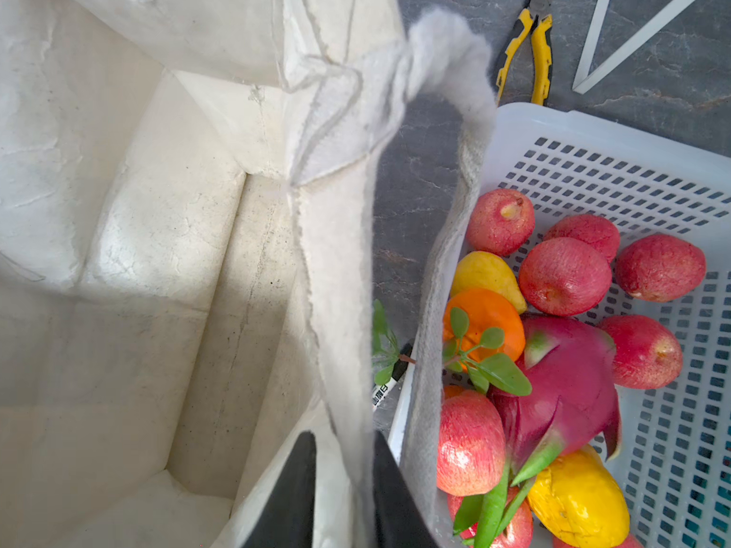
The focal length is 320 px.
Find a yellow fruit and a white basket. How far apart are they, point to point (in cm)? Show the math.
Yellow fruit: at (576, 498), depth ≈ 22.8 cm
White basket: at (705, 490), depth ≈ 24.0 cm
Offset in the image plane ≈ 10.7 cm
Depth offset = 24.0 − 22.8 = 1.2 cm
Distance = √(offset in the image plane² + depth offset²) = √(10.7² + 1.2²) = 10.8 cm
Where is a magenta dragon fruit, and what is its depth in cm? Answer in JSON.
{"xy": [569, 409], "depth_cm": 22.0}
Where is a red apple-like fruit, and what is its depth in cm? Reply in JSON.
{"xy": [503, 220], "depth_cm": 27.6}
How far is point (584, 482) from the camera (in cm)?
22.9
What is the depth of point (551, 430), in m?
0.219
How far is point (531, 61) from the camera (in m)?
0.350
